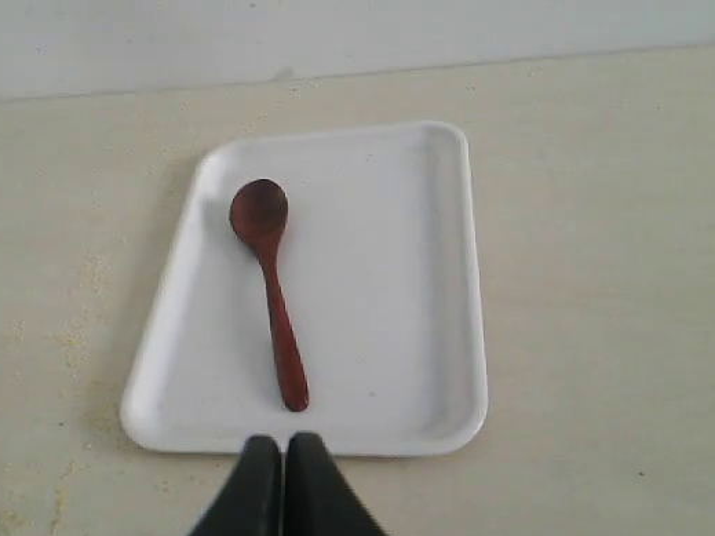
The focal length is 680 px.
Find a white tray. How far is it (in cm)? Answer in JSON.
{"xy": [379, 274], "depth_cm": 41.7}
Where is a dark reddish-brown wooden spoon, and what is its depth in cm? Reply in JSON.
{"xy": [259, 207], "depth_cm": 45.9}
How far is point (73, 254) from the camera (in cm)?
49.5
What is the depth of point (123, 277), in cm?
46.7
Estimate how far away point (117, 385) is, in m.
0.407
